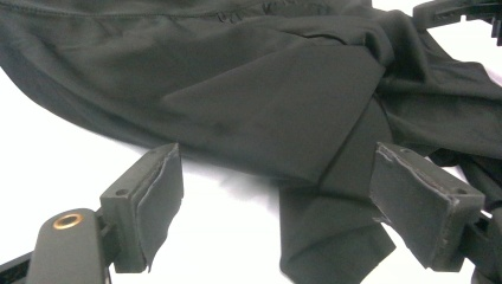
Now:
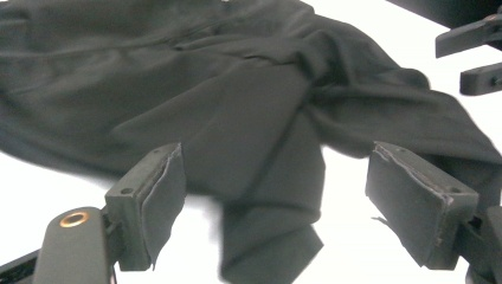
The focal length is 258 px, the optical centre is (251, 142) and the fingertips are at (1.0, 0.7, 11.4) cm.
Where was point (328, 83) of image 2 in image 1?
[390, 74]
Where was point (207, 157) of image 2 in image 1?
[271, 138]
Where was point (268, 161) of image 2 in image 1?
[338, 148]
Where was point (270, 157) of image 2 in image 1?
[341, 145]
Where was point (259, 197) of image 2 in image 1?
[326, 186]
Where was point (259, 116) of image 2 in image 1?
[329, 97]
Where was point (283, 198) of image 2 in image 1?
[352, 191]
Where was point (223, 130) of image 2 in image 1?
[289, 110]
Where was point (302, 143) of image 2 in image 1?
[372, 133]
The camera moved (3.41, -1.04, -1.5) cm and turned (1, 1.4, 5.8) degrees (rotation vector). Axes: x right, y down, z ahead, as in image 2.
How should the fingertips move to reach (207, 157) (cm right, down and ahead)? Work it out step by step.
Match in image 1: (271, 138)
Lens distortion: small
Without the rotation = (271, 138) rotated by (-1, -1.4, -5.8) degrees = (264, 141)
Parallax in x = 264 - 207 = 57 px
Pixels from centre = 264 - 251 = 13 px
Depth = (focal length * move right - pixels from centre * move ahead) / parallax = (258 * 3.41 - 13 * (-1.5)) / 57 = (879.78 - (-19.5)) / 57 = 899.28 / 57 = 15.8 cm
Right of the camera = (x - centre x) * depth / focal length = (207 - 251) * 15.8 / 258 = -2.7 cm
Down from the camera = (y - centre y) * depth / focal length = (157 - 142) * 15.8 / 258 = 0.9 cm
Offset = (right, down, depth) - fingertips = (-2.7, 0.9, 15.8) - (1.0, 0.7, 11.4) = (-3.7, 0.2, 4.4) cm
Between the fingers? no
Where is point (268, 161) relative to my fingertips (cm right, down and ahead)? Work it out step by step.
Match in image 1: (338, 148)
Lens distortion: small
Without the rotation = (338, 148) rotated by (-1, -1.4, -5.8) degrees = (331, 144)
Parallax in x = 331 - 268 = 63 px
Pixels from centre = 331 - 251 = 80 px
Depth = (focal length * move right - pixels from centre * move ahead) / parallax = (258 * 3.41 - 80 * (-1.5)) / 63 = (879.78 - (-120)) / 63 = 999.78 / 63 = 15.9 cm
Right of the camera = (x - centre x) * depth / focal length = (268 - 251) * 15.9 / 258 = 1.0 cm
Down from the camera = (y - centre y) * depth / focal length = (161 - 142) * 15.9 / 258 = 1.2 cm
Offset = (right, down, depth) - fingertips = (1.0, 1.2, 15.9) - (1.0, 0.7, 11.4) = (0.0, 0.5, 4.5) cm
Between the fingers? no
